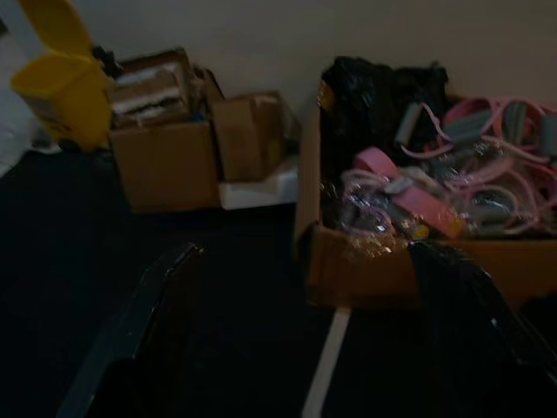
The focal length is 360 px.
### How far does the camera sit from the surface at (421,102)? No need to be exact. Reply in plain English.
It's 79 centimetres away.

### What's farther from the viewpoint: the surface at (164,258) or the surface at (355,205)? Reply in plain English.
The surface at (355,205) lies farther out.

### Which is the more faraway one, the surface at (482,328) or the surface at (398,377)? Reply in plain English.
The surface at (398,377) is further.

